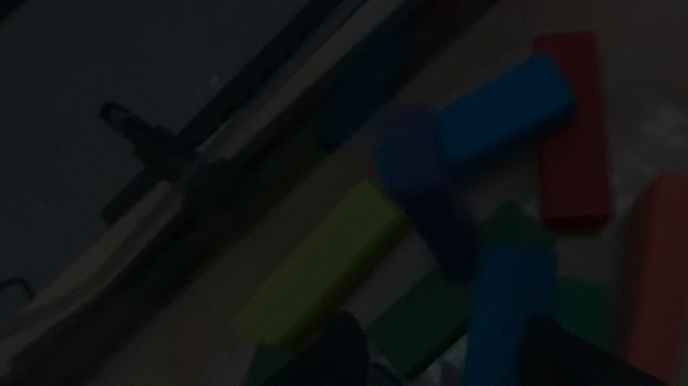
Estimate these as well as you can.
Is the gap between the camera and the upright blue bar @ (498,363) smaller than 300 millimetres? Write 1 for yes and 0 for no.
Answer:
1
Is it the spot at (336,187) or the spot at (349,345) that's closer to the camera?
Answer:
The spot at (349,345).
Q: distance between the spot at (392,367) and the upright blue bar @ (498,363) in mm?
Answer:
Approx. 49 millimetres.
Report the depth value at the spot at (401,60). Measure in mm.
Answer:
Approx. 254 millimetres.
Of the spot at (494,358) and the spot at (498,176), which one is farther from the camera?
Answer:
The spot at (498,176).
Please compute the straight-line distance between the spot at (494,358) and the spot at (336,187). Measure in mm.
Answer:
Approx. 107 millimetres.
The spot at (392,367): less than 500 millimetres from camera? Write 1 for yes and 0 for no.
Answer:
1
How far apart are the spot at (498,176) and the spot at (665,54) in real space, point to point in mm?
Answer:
Approx. 88 millimetres.
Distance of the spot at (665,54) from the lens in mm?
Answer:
Approx. 236 millimetres.
